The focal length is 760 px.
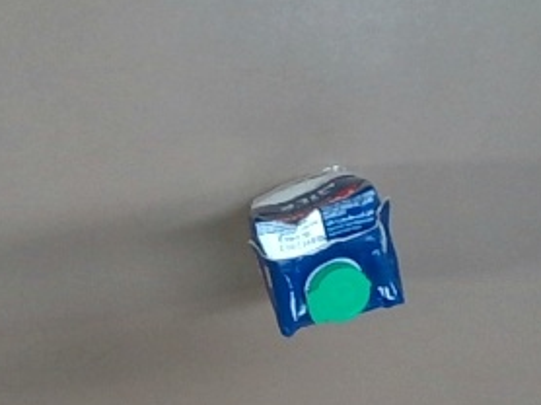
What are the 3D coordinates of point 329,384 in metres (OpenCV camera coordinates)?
(0.048, 0.151, 0.619)

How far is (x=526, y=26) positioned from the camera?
578 mm

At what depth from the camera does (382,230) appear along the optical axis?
0.407 metres

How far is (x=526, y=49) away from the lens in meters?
0.581

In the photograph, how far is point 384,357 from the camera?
61.6cm

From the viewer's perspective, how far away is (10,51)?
0.576m

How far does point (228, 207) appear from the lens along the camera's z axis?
596 millimetres

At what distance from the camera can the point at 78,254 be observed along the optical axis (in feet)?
1.970

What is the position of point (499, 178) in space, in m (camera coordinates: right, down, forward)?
(0.172, -0.017, 0.595)

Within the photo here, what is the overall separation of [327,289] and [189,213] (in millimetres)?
228

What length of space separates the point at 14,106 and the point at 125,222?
125 millimetres

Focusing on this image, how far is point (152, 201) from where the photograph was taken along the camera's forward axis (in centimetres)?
59.5

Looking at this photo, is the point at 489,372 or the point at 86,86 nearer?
the point at 86,86

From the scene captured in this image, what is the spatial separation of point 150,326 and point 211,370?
0.063m

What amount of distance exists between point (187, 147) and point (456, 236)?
0.220 metres

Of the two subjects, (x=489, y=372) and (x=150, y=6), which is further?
(x=489, y=372)

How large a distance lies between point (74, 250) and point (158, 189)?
8.5cm

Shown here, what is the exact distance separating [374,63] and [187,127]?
14.8 cm

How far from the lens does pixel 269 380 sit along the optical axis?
618 mm

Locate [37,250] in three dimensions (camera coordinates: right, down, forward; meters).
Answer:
(-0.190, 0.039, 0.600)
